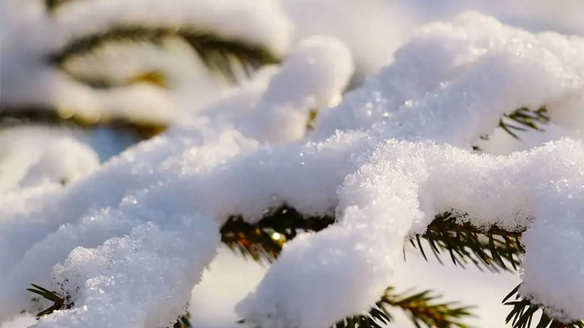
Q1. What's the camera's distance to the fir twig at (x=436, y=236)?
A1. It's 23.6 cm away.

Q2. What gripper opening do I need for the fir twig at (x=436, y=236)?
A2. Around 2.7 cm across.

